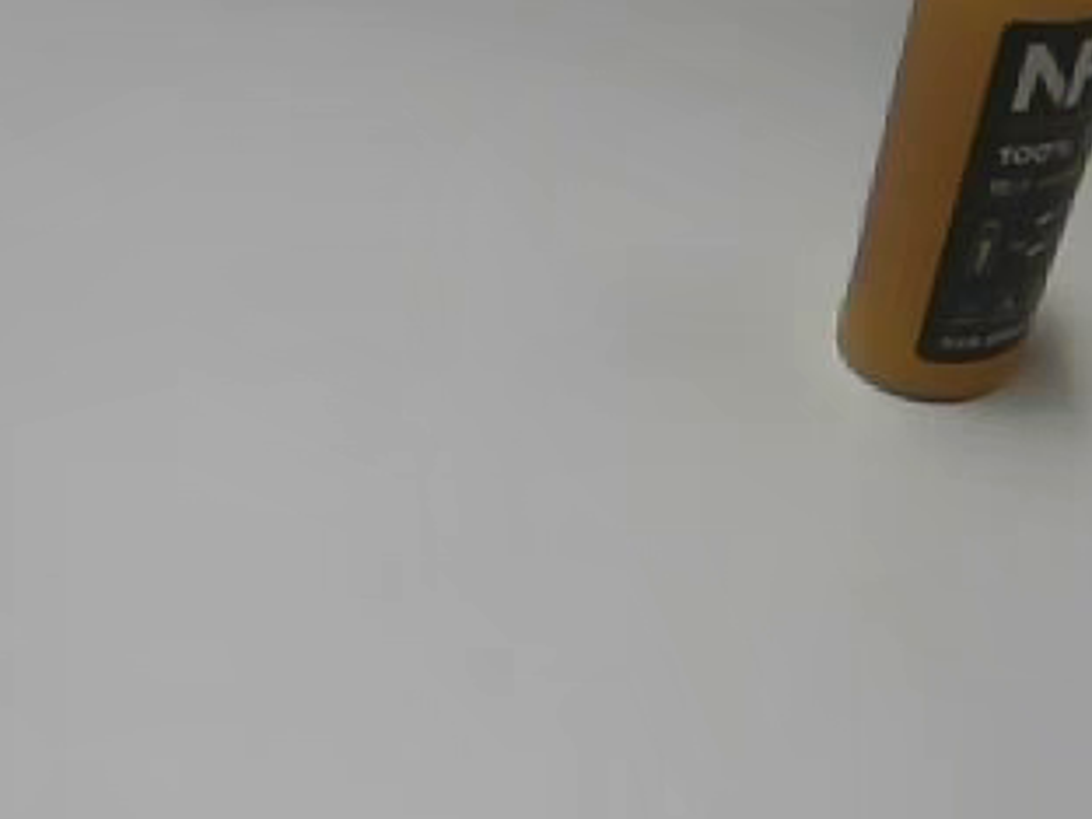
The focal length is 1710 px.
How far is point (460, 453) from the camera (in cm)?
49.8
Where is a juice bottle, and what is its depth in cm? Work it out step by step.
Position in the image: (999, 127)
Edges: (891, 92), (1089, 152)
Apparent span = √((1089 − 891)² + (152 − 92)²) = 207 px
True span ≈ 5.2 cm
Depth = focal length × true span / apparent span = 1710 × 5.2 / 207 = 43.0 cm
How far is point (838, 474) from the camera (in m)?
0.485
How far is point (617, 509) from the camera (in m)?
0.480
